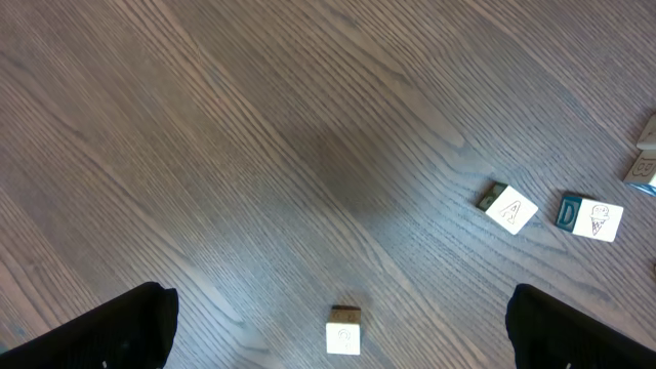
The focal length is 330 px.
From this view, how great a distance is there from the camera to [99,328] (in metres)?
0.068

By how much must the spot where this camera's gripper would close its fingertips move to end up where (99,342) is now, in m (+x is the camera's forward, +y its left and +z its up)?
(-0.028, 0.046, 0.001)

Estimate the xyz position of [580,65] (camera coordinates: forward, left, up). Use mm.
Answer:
(278, -212, 101)

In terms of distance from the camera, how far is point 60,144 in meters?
0.361

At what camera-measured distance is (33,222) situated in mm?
376

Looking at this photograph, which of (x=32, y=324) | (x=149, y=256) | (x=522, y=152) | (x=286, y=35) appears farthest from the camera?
(x=32, y=324)

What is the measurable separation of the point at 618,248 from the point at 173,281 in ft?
1.400

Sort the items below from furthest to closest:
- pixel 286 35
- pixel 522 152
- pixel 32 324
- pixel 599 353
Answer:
pixel 32 324 > pixel 286 35 > pixel 522 152 > pixel 599 353

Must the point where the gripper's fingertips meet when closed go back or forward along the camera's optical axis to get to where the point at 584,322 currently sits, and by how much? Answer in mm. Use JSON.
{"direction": "back", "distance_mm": 25}

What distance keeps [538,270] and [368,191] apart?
16.9 centimetres

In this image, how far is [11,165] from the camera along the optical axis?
37.3 cm

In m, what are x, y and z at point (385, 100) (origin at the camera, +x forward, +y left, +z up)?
(0.304, -0.052, 0.077)

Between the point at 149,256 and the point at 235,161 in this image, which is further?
the point at 149,256

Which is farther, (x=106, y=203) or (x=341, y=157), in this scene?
(x=106, y=203)

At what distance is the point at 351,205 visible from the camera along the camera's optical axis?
12.52 inches

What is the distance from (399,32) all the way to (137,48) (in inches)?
10.30

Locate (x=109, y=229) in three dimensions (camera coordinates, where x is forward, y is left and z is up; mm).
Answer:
(362, 241, -48)

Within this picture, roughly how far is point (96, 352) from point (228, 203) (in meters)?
0.277

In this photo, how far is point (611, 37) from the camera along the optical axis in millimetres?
272

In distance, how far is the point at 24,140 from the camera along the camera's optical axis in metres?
0.368

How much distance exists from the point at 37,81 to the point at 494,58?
46.7 centimetres

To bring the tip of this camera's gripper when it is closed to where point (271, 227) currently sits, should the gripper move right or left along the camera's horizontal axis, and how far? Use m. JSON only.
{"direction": "left", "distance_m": 0.057}

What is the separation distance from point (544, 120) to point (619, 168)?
74mm

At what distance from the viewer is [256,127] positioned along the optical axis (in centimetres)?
32.5

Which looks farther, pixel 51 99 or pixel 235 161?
pixel 51 99

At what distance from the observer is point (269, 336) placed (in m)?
0.345

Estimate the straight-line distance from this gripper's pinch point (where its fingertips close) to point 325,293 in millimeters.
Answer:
246
